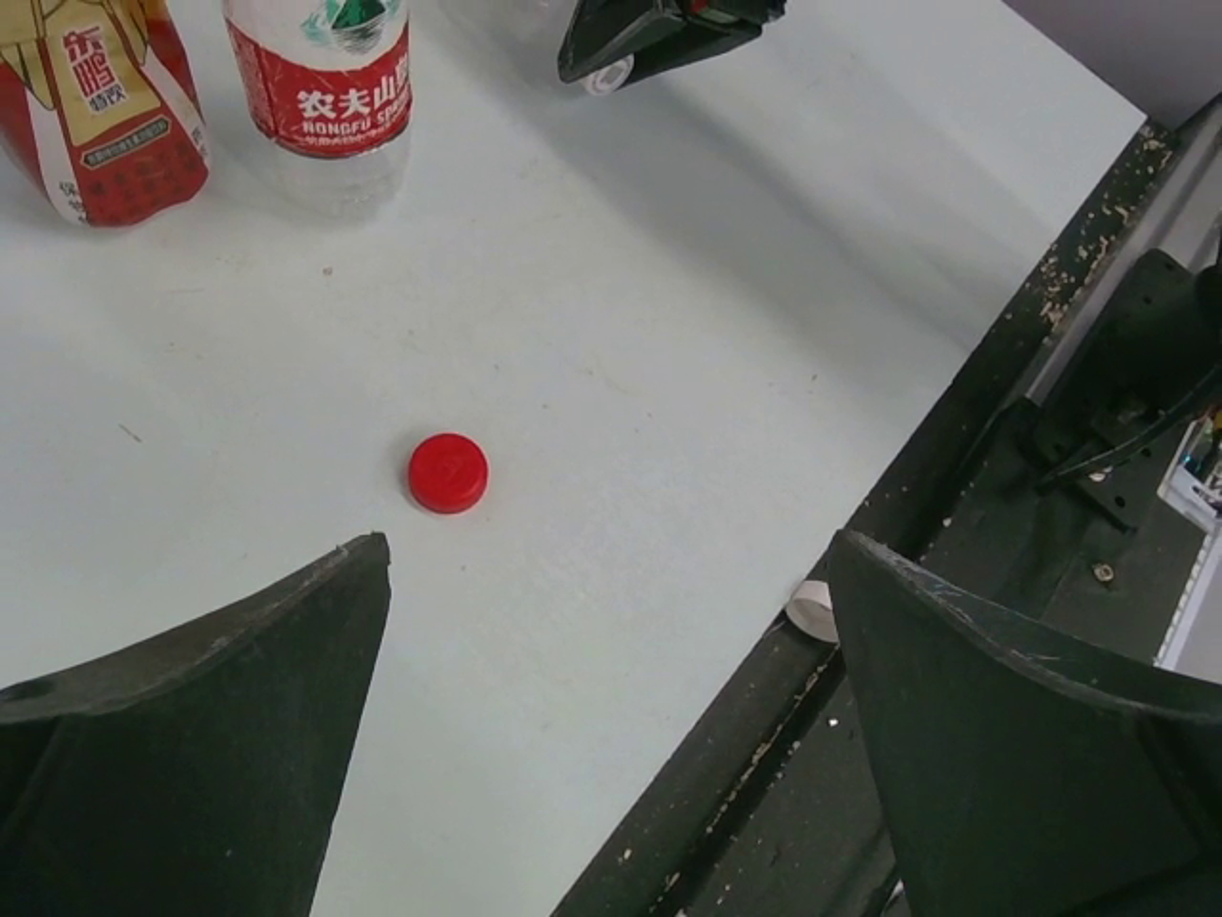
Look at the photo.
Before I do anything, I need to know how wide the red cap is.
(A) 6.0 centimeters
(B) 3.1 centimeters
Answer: B
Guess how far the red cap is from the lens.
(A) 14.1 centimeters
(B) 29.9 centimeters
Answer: B
